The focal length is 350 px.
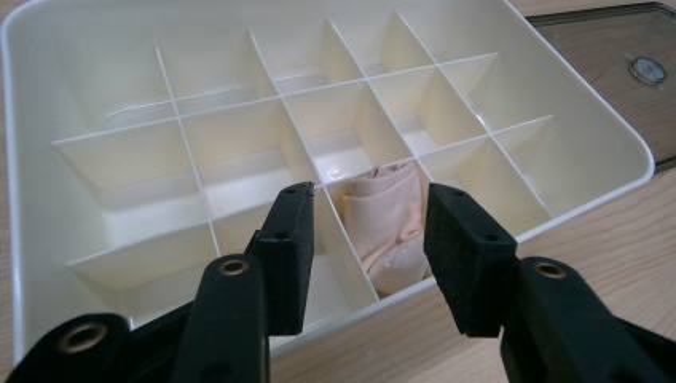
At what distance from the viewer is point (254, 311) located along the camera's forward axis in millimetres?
57

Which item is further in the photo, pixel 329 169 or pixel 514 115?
pixel 514 115

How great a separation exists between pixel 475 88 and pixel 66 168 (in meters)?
0.285

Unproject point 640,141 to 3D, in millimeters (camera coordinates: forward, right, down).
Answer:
(192, 171, -28)

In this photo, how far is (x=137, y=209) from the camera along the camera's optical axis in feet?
0.669

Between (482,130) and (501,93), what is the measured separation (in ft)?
0.222

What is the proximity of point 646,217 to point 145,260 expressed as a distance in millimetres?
350

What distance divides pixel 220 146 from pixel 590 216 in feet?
0.895

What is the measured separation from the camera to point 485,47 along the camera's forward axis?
0.265 meters

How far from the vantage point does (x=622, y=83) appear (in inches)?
13.71

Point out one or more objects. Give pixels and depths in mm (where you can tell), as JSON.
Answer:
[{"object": "clear flat lid", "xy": [614, 55]}, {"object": "rolled pale pink cloth", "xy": [389, 222], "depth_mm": 175}, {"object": "cream divided organiser box", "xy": [590, 150], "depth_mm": 215}]

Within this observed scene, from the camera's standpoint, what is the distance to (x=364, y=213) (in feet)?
0.554

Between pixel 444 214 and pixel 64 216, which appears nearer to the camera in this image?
pixel 444 214

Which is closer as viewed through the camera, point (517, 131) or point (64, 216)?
point (64, 216)

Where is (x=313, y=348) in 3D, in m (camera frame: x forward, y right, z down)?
(0.184, -0.012, 0.084)

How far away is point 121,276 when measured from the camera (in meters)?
0.168

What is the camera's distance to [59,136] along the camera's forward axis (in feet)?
0.584

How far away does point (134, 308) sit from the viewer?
179 millimetres
